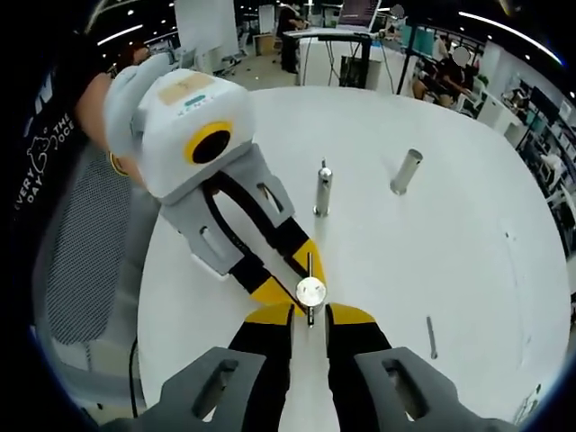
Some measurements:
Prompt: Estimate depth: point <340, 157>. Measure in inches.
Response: Estimated at 10.7in.

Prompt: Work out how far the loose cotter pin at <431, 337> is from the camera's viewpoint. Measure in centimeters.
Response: Looks like 13.7cm.

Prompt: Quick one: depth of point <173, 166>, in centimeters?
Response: 7.0cm.

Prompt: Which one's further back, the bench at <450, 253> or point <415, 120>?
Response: Point <415, 120> is farther.

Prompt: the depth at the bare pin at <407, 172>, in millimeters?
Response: 203mm, roughly.

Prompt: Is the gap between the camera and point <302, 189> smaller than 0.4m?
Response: yes

